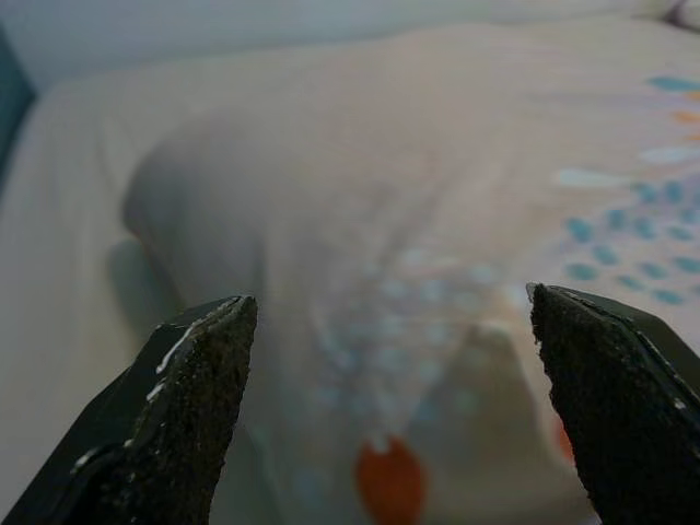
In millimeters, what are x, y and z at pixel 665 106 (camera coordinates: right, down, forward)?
(127, -66, 183)

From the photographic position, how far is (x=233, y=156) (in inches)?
9.02

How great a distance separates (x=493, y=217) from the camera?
0.15 m

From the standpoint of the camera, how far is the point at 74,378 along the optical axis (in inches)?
12.06

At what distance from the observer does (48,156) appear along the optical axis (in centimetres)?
50.7

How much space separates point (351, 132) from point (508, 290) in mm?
112

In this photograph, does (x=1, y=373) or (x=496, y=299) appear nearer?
(x=496, y=299)

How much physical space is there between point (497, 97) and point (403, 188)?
77 mm

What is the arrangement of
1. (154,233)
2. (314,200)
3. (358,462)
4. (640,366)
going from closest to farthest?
(640,366) < (358,462) < (314,200) < (154,233)

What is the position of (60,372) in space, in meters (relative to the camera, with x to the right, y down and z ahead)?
(-0.205, 0.073, 0.310)

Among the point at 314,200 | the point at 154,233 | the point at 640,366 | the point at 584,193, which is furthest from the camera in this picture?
the point at 154,233

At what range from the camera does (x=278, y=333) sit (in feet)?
0.50

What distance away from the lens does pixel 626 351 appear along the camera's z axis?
0.07 m

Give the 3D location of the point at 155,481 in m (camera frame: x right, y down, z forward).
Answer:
(-0.028, 0.030, 0.062)

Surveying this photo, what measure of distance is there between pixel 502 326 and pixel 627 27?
97.4 centimetres

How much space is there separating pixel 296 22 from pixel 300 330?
2.709 ft

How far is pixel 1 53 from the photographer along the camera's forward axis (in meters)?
0.63

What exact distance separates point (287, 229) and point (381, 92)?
0.10 meters

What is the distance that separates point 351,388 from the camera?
0.416ft

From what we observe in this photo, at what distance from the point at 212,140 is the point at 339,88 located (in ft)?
0.25

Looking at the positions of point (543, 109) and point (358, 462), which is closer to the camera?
point (358, 462)

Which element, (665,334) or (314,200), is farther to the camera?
(314,200)

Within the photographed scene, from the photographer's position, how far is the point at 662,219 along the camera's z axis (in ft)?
0.46
